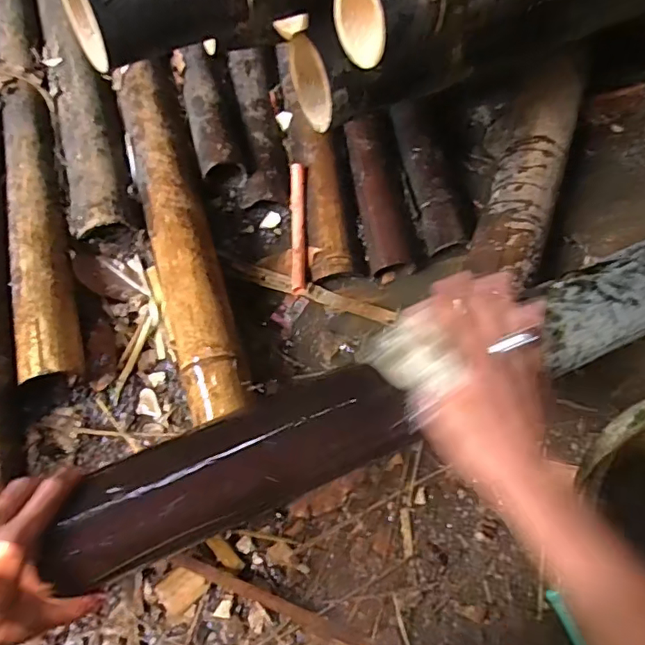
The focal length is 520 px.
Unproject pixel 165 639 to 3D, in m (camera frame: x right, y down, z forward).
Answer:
(-0.163, 0.328, 0.541)

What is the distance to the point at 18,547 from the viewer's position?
0.36m

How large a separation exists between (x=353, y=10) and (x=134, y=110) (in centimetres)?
40.7

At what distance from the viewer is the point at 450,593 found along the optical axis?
0.57 metres

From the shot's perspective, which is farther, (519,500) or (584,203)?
(584,203)

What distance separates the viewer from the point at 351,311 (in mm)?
708

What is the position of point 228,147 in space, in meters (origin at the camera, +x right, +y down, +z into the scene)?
(-0.128, -0.238, 0.709)

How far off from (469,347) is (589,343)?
0.15 metres

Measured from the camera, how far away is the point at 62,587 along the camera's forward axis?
393 millimetres

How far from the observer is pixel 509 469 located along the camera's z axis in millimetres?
388

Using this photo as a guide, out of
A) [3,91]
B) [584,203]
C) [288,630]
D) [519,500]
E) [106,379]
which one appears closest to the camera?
[519,500]

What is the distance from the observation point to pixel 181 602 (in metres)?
0.56

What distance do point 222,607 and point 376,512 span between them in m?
0.20

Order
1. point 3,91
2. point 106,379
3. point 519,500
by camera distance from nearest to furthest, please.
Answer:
point 519,500 → point 106,379 → point 3,91

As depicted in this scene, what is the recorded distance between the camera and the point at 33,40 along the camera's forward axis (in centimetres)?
75.1

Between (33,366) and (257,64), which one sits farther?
(257,64)

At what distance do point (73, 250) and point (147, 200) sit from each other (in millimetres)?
112

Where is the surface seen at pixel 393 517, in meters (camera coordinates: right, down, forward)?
(0.082, 0.228, 0.610)

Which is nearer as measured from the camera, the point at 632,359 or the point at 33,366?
the point at 33,366

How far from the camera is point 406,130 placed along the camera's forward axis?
784mm

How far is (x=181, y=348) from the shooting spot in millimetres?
609

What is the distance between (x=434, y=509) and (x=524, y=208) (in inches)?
15.36

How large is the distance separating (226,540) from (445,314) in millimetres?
352
